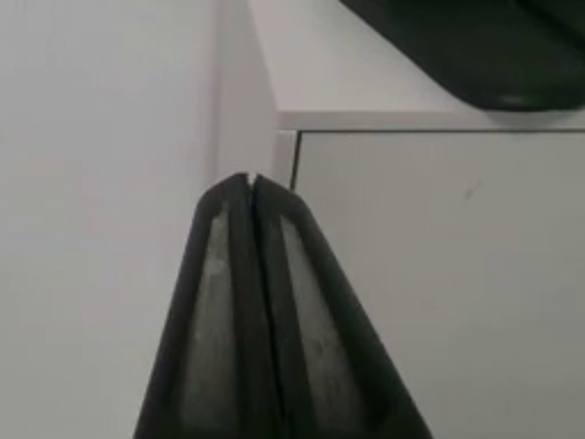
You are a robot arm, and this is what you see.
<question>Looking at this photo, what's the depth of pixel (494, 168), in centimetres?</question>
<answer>29.2 cm</answer>
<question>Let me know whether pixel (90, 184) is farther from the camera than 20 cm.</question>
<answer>yep</answer>
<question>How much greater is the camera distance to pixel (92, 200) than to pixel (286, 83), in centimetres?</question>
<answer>27.7 cm</answer>
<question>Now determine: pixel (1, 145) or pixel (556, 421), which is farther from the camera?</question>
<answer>pixel (1, 145)</answer>
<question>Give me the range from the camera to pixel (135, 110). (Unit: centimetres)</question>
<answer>51.3 cm</answer>
